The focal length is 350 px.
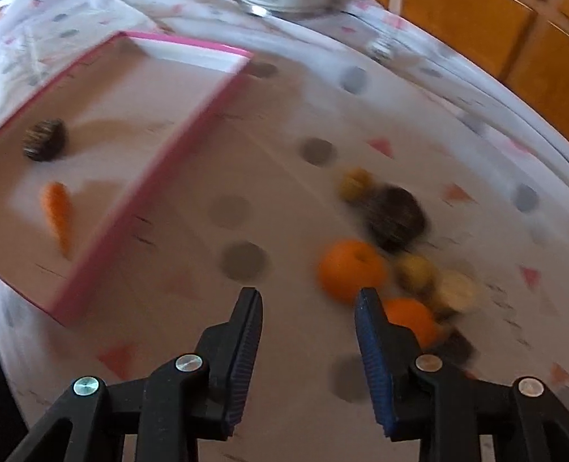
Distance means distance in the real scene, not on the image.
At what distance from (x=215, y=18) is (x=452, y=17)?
339 mm

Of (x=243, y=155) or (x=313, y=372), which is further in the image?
(x=243, y=155)

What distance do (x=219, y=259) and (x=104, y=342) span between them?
0.314 ft

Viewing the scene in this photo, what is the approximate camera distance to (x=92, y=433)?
0.185 feet

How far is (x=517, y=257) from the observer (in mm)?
263

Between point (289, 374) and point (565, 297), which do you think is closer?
point (289, 374)

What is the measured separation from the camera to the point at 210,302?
8.42 inches

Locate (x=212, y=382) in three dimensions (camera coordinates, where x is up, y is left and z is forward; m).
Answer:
(-0.037, 0.018, 0.077)

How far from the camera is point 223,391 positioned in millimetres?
75

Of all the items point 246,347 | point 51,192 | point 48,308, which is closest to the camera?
point 246,347

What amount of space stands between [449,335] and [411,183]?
0.489 feet

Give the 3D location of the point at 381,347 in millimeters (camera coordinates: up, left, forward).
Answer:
(-31, -25, 86)

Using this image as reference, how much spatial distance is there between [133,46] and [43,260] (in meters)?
0.284

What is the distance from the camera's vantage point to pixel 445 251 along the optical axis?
10.17 inches

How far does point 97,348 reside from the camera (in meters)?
0.186

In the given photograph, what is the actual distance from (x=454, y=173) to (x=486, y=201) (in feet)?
0.138

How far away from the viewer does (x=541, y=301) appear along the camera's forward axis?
241 mm

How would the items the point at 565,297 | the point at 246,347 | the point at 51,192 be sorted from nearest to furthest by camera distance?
the point at 246,347 → the point at 51,192 → the point at 565,297

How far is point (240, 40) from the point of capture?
0.381 meters

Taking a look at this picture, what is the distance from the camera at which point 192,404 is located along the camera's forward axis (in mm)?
72

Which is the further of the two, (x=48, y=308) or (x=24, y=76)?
(x=24, y=76)

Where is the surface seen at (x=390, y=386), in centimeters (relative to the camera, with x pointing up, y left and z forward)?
(-3.7, -2.4, 7.3)

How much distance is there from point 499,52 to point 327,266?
393mm
